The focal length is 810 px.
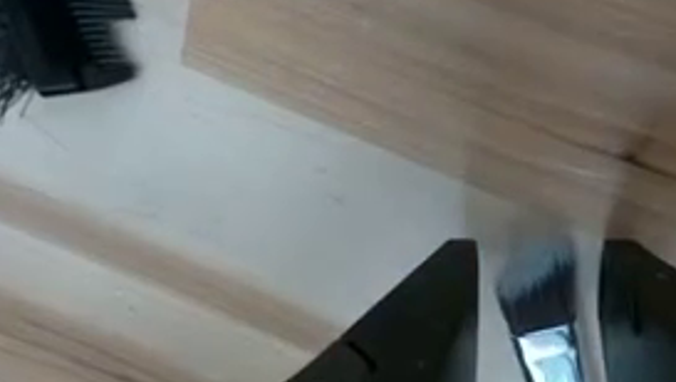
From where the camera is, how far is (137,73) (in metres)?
0.11

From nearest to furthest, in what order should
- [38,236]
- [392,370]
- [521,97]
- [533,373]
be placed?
[392,370]
[521,97]
[533,373]
[38,236]

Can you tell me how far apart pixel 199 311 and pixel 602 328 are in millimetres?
63

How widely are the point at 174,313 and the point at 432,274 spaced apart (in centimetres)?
5.6

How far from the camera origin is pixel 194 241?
0.12 m

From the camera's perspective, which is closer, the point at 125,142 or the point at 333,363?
the point at 333,363

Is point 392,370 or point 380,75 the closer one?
point 392,370

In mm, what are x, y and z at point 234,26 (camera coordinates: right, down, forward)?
(-12, -20, 99)

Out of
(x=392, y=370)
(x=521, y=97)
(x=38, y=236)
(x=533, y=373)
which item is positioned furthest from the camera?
(x=38, y=236)

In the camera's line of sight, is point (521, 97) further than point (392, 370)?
Yes

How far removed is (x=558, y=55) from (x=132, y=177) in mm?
64

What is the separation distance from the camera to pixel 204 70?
0.10 metres

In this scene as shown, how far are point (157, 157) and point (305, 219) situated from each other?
0.073 ft

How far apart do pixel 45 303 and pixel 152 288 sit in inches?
0.88

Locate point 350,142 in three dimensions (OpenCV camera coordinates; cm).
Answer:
(0.2, -0.6, 10.3)

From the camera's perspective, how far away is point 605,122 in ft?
0.29

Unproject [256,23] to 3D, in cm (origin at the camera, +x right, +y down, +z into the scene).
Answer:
(-0.9, -2.0, 9.8)

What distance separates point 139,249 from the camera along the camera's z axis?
12.8 cm

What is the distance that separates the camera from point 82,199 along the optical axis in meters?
0.13

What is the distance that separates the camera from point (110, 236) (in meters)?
0.13

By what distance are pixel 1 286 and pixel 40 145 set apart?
3.4 cm

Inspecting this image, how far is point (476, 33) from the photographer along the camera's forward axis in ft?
0.29

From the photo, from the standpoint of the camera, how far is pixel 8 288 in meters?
0.14
